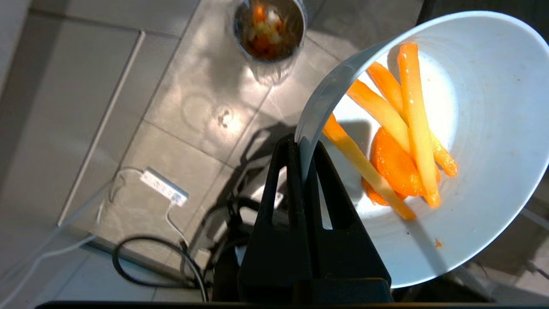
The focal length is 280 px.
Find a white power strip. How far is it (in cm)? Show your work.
Position in the image: (153, 179)
Endpoints: (143, 172), (185, 201)
Apparent size = √((185 - 143)² + (201 - 172)²) = 51 px
Real size ≈ 20.9 cm
Distance = focal length × real size / apparent size = 280 × 20.9 / 51 = 114.7 cm
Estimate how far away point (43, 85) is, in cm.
38.4
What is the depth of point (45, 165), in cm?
51.6
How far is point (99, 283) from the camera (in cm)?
110.6
